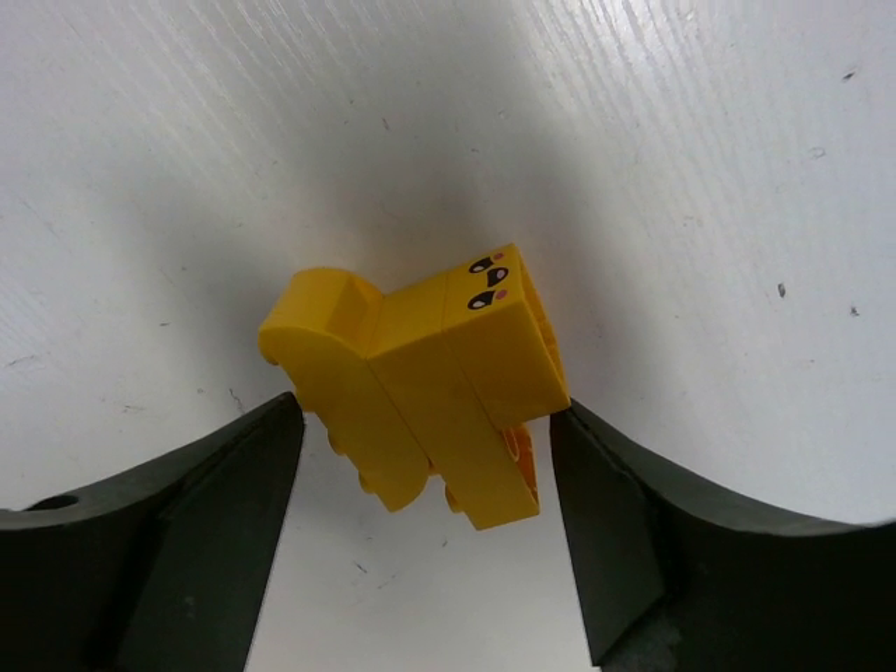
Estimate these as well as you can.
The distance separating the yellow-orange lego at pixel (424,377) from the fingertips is 2.6 cm.
